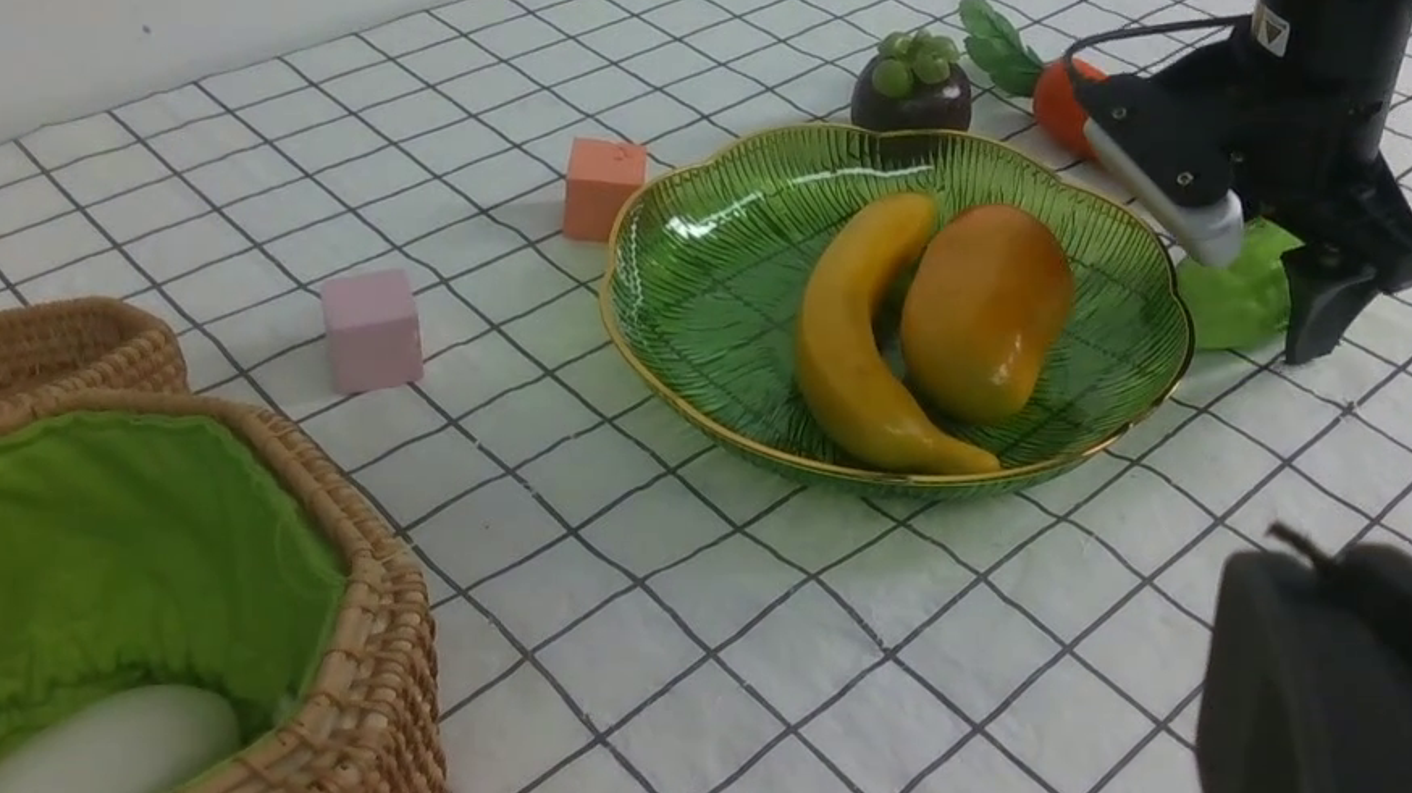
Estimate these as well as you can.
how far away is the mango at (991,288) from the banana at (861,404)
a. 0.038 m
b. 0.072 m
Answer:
b.
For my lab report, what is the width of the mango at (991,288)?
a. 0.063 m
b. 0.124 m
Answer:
a.
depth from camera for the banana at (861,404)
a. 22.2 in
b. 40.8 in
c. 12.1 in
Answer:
a.
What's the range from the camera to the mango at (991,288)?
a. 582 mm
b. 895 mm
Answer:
a.
